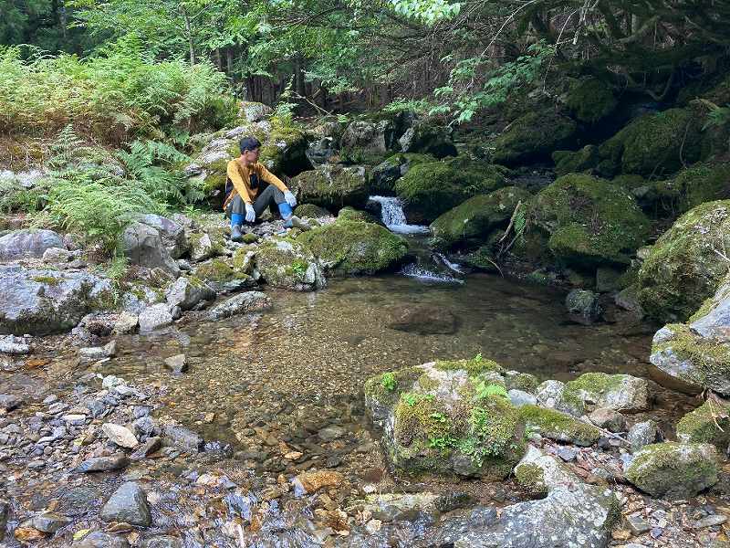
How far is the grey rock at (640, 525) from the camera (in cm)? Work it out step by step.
Opposite edges: (627, 524), (650, 524)
Physical size: about 14.3 cm
Size in the image = 650 - 627 = 23 px
Focal length: about 510 px
Depth = focal length * physical size / size in the image = 510 * 14.3 / 23 = 317.1 cm
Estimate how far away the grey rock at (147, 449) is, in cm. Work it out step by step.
Opposite edges: (135, 460), (159, 436)
Physical size: about 25.2 cm
Size in the image = sqrt((159 - 135)^2 + (460 - 436)^2) = 34 px
Depth = focal length * physical size / size in the image = 510 * 25.2 / 34 = 378.0 cm
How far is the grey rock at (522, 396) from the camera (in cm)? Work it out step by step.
Opposite edges: (508, 395), (537, 401)
Physical size: about 25.0 cm
Size in the image = sqrt((537 - 508)^2 + (401 - 395)^2) = 30 px
Depth = focal length * physical size / size in the image = 510 * 25.0 / 30 = 425.0 cm
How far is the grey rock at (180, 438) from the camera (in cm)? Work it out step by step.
Opposite edges: (163, 429), (199, 447)
Physical size: about 32.4 cm
Size in the image = sqrt((199 - 163)^2 + (447 - 429)^2) = 40 px
Depth = focal length * physical size / size in the image = 510 * 32.4 / 40 = 413.1 cm
